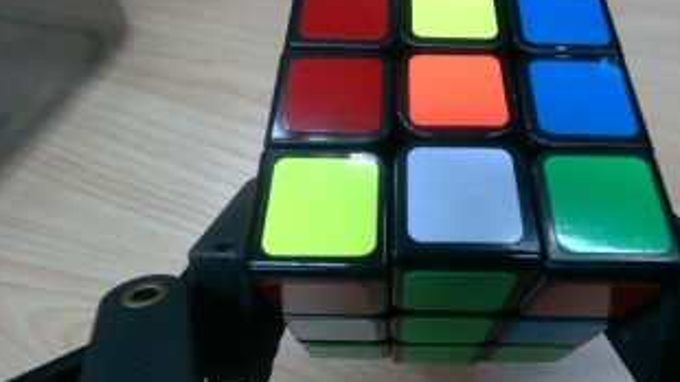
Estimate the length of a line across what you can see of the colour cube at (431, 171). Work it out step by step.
Physical size ~ 5.2 cm
Endpoints: (262, 166), (661, 179)
Size in pixels = sqrt((661 - 262)**2 + (179 - 166)**2) = 399 px
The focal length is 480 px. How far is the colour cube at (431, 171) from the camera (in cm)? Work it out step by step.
Distance from the camera = focal length * physical size / size in pixels = 480 * 5.2 / 399 = 6.3 cm
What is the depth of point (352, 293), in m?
0.062
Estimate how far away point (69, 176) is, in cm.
19.2
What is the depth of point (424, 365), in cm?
14.2
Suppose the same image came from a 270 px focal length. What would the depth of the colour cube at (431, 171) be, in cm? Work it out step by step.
Distance from the camera = focal length * physical size / size in pixels = 270 * 5.2 / 399 = 3.5 cm
